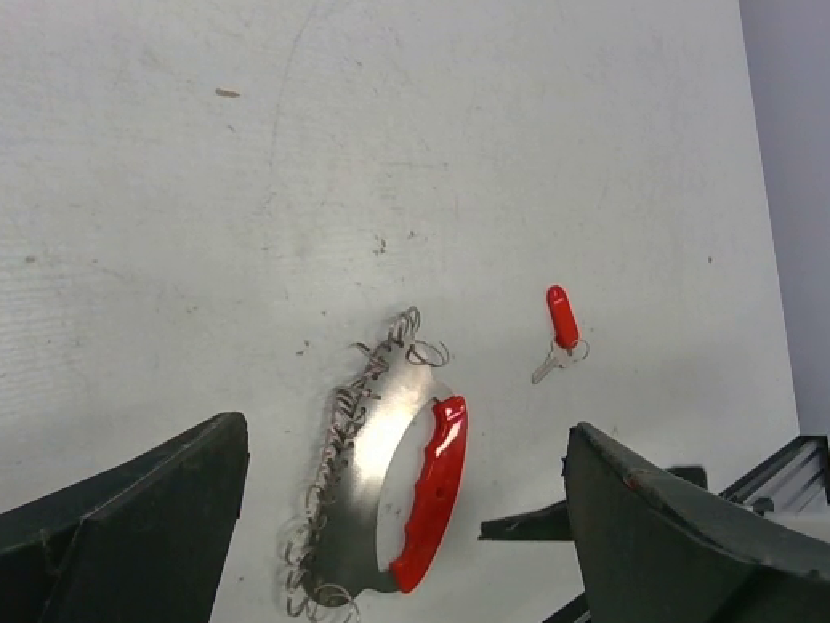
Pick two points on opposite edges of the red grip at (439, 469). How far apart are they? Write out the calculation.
True size ≈ 11.7 cm
Opposite edges: (406, 591), (459, 398)
Apparent size = √((459 − 406)² + (591 − 398)²) = 200 px
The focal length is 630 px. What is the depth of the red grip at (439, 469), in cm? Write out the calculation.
Depth = focal length × true size / apparent size = 630 × 11.7 / 200 = 36.9 cm
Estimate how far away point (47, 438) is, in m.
0.25
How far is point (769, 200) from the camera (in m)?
0.83
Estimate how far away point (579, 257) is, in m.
0.49
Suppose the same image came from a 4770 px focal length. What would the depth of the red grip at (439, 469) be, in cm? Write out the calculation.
Depth = focal length × true size / apparent size = 4770 × 11.7 / 200 = 279.0 cm
